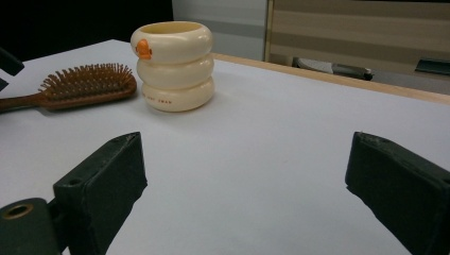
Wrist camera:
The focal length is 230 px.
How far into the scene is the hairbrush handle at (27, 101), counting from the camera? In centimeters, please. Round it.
It's 32 cm away.
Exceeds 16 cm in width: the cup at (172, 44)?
no
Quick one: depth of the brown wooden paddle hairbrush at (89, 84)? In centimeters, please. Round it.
The brown wooden paddle hairbrush at (89, 84) sits about 34 cm away.
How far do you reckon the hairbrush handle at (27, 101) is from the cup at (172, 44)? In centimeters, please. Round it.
24 cm or so.
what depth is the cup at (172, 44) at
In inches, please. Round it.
It's 10 in away.
